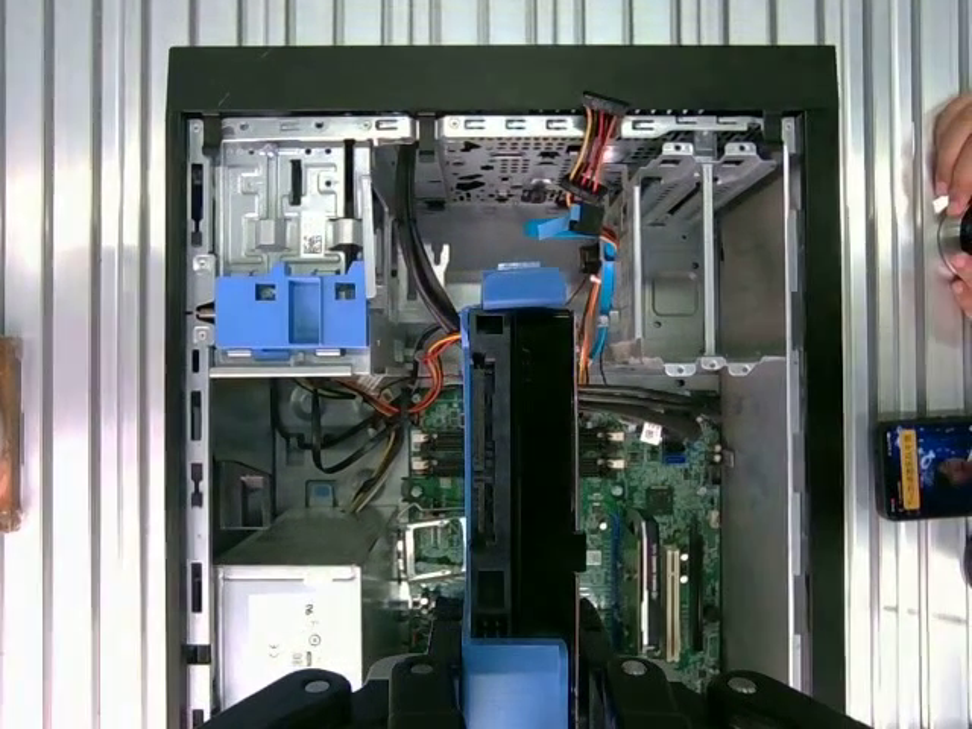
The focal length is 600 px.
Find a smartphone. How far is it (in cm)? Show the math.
Location: (927, 451)
Opposite edges: (924, 419), (924, 518)
Span in the image = 518 − 419 = 99 px
True span ≈ 7.9 cm
Depth = focal length × true span / span in the image = 600 × 7.9 / 99 = 47.9 cm
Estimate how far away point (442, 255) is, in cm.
42.8
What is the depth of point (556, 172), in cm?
41.1
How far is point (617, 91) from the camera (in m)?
0.316
